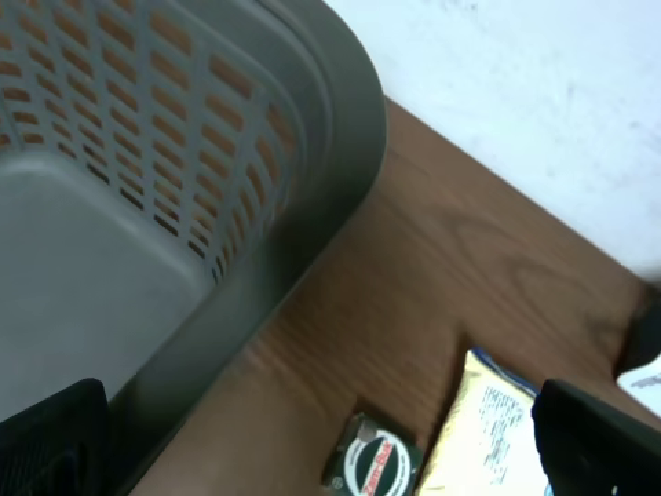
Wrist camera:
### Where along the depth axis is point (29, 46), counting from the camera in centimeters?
27.5 centimeters

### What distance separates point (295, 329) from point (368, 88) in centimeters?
27.4 centimeters

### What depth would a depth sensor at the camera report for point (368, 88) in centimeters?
16.7 centimeters

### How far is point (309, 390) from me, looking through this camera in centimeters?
38.5 centimeters

